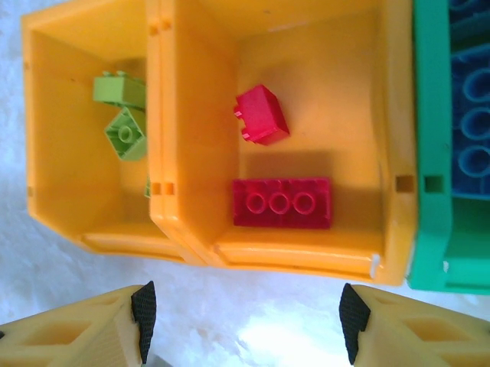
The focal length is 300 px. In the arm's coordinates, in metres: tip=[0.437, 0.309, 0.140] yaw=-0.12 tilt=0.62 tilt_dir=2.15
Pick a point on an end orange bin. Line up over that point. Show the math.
End orange bin: pixel (334, 59)
Going straight down, the gripper lands at: (308, 250)
Error right in the picture ≈ 0.010 m
Error up in the picture ≈ 0.122 m
Picture right, in the arm's axes = (cos(yaw), sin(yaw)) = (cos(-0.12), sin(-0.12)) = (0.993, -0.120)
Picture up, in the arm's axes = (-sin(yaw), cos(yaw)) = (0.120, 0.993)
Move = error right × picture right + error up × picture up = 0.010 × (0.993, -0.120) + 0.122 × (0.120, 0.993) = (0.025, 0.120) m
Goal = tip + move = (0.437, 0.309) + (0.025, 0.120) = (0.462, 0.429) m
Distance to move = √(0.025² + 0.120²) = 0.123 m
Lined up before moving (within 0.02 m)? 0.123 ≥ 0.02, so no
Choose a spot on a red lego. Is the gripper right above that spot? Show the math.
Red lego: pixel (259, 110)
Going straight down, the gripper lands at: (308, 250)
Error right in the picture ≈ -0.031 m
Error up in the picture ≈ 0.084 m
Picture right, in the arm's axes = (cos(yaw), sin(yaw)) = (cos(-0.12), sin(-0.12)) = (0.993, -0.120)
Picture up, in the arm's axes = (-sin(yaw), cos(yaw)) = (0.120, 0.993)
Move = error right × picture right + error up × picture up = -0.031 × (0.993, -0.120) + 0.084 × (0.120, 0.993) = (-0.021, 0.087) m
Goal = tip + move = (0.437, 0.309) + (-0.021, 0.087) = (0.416, 0.396) m
Distance to move = √((-0.021)² + 0.087²) = 0.089 m
Lined up (within 0.02 m)? 0.089 ≥ 0.02, so no
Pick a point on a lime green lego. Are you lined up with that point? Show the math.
Lime green lego: pixel (126, 130)
Going straight down, the gripper lands at: (308, 250)
Error right in the picture ≈ -0.153 m
Error up in the picture ≈ 0.085 m
Picture right, in the arm's axes = (cos(yaw), sin(yaw)) = (cos(-0.12), sin(-0.12)) = (0.993, -0.120)
Picture up, in the arm's axes = (-sin(yaw), cos(yaw)) = (0.120, 0.993)
Move = error right × picture right + error up × picture up = -0.153 × (0.993, -0.120) + 0.085 × (0.120, 0.993) = (-0.142, 0.103) m
Goal = tip + move = (0.437, 0.309) + (-0.142, 0.103) = (0.295, 0.412) m
Distance to move = √((-0.142)² + 0.103²) = 0.175 m
Lined up (within 0.02 m)? 0.175 ≥ 0.02, so no
